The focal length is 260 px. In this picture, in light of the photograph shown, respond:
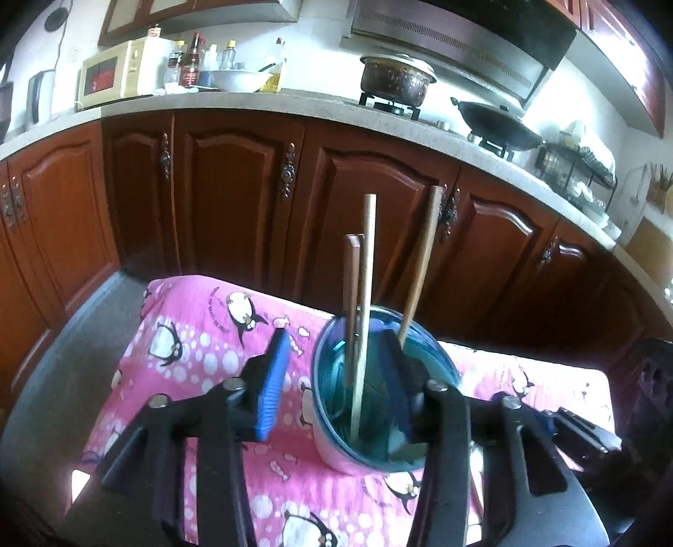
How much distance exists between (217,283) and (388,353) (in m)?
0.254

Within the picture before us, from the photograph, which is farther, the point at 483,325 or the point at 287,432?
the point at 483,325

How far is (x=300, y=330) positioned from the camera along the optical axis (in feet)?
0.923

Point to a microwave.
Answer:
(113, 76)

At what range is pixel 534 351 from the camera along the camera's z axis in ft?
2.891

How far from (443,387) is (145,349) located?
0.303 meters

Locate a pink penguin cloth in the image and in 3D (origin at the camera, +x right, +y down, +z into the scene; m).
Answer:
(202, 336), at (-0.145, 0.068, 0.256)

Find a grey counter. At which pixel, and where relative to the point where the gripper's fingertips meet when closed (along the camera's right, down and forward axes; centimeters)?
[251, 98], offset (-19.2, -45.5, 36.0)

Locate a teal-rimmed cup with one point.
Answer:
(336, 455)

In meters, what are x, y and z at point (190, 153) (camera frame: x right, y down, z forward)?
(-0.403, -0.344, 0.595)

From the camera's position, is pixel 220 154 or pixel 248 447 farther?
pixel 220 154

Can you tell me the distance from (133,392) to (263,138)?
59.5 centimetres

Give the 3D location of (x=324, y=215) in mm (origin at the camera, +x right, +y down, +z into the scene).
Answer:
(-21, -157, 674)

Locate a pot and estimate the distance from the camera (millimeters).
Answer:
(395, 80), 569 millimeters

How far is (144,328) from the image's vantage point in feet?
0.847

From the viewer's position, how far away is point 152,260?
0.840 meters

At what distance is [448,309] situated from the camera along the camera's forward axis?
2.635 ft

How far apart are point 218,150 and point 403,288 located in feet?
2.199

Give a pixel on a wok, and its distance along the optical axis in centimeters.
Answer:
(500, 121), 58.8 centimeters

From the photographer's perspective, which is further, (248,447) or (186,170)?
(186,170)

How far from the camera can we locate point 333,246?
0.726 metres

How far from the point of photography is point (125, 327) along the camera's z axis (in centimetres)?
75.2

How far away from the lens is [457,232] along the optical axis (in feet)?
2.126
